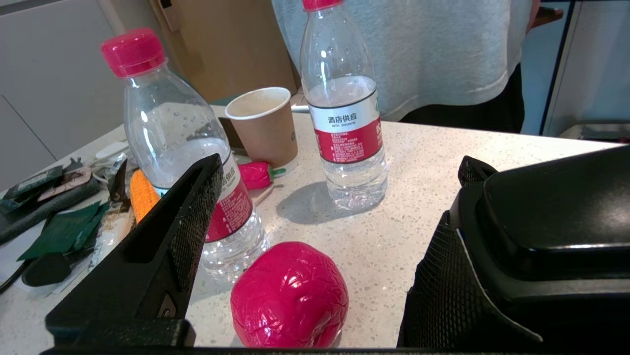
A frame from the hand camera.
Q: Would a person facing the camera see the paper cup to the left of the kettle?
A: no
Q: If the true camera distance of the kettle were mistakenly recorded as the distance of the red foil ball, would the recorded value for the red foil ball be too high or too low?
A: too low
Q: After a left-right flip of the picture, where would the paper cup sit relative to the kettle: left or right?
A: right
